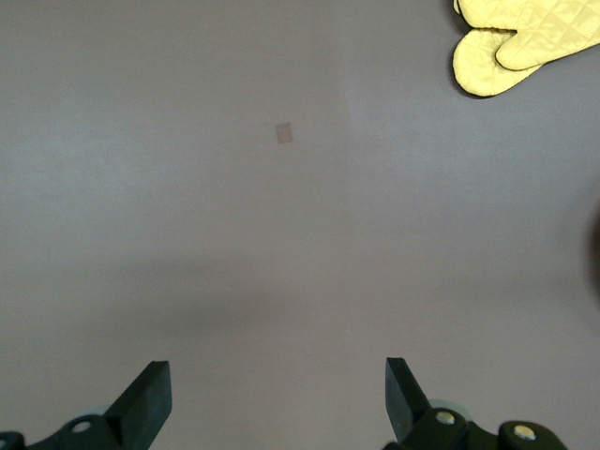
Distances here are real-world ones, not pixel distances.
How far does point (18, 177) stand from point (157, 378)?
0.61 meters

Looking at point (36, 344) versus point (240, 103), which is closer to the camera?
point (240, 103)

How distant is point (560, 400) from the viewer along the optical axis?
0.59 m

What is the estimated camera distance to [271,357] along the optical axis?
0.60 m

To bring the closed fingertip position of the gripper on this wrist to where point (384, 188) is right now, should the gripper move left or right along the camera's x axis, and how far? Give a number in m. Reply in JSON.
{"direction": "right", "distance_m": 0.137}

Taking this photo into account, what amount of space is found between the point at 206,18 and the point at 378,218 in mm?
400

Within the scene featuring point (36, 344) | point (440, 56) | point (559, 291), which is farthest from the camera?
point (36, 344)

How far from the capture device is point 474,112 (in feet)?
1.79

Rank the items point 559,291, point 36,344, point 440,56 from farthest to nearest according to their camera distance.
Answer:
point 36,344 → point 559,291 → point 440,56

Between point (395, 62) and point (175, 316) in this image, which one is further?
point (175, 316)

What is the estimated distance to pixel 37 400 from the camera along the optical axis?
0.62m

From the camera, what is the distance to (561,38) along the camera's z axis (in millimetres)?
506

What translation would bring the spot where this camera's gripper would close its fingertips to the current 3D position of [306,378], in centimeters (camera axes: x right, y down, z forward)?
(1.6, 18.6, 43.8)

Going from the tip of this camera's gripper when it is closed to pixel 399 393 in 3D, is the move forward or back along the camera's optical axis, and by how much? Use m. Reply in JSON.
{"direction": "back", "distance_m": 0.040}

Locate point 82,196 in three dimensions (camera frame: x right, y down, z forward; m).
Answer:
(-0.354, -0.052, 0.578)

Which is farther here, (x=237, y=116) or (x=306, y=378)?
(x=306, y=378)

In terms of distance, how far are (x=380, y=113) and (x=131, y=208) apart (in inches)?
16.41

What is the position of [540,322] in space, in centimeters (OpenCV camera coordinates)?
(38.2, 15.1, 57.9)

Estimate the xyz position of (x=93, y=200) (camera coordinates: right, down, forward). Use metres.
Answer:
(-0.336, -0.046, 0.579)

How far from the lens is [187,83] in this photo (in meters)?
0.55

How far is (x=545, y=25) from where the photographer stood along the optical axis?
50.5 centimetres

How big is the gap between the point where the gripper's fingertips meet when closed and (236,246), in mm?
427

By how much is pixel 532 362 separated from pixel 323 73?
1.867ft

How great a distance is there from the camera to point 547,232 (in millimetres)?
563

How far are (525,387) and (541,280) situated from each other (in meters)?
0.18

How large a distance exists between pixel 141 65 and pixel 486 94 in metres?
0.52

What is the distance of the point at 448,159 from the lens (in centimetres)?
55.5
